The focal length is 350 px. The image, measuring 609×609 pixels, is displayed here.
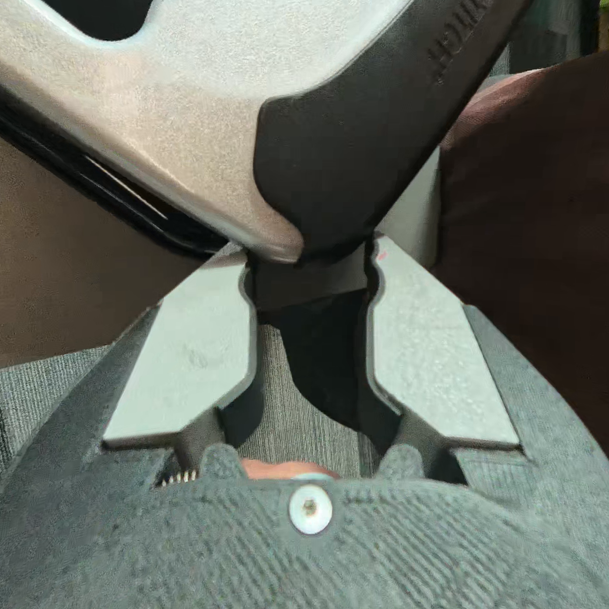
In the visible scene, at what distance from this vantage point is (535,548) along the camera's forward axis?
1.96 inches

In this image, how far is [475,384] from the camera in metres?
0.07

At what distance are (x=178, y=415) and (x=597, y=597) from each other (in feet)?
0.21

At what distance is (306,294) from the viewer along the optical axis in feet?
0.74

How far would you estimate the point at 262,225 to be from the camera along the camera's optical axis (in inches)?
4.19

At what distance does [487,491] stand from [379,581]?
0.02 metres

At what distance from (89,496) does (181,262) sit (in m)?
0.14

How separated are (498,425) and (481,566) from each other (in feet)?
0.08

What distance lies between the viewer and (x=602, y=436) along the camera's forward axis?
140mm

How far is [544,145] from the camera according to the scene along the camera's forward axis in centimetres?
17.9

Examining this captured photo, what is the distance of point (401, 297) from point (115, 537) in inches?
2.95

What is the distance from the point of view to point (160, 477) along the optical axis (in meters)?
0.06

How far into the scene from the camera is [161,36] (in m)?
0.09

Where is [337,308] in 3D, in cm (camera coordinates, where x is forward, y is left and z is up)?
(27.7, -2.6, 0.0)

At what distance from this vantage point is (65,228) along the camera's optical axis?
162 millimetres

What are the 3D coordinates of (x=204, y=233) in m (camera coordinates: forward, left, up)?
(0.166, 0.047, 0.036)

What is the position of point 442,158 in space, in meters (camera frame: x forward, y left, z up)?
(0.257, -0.107, 0.115)

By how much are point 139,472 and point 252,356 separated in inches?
1.14
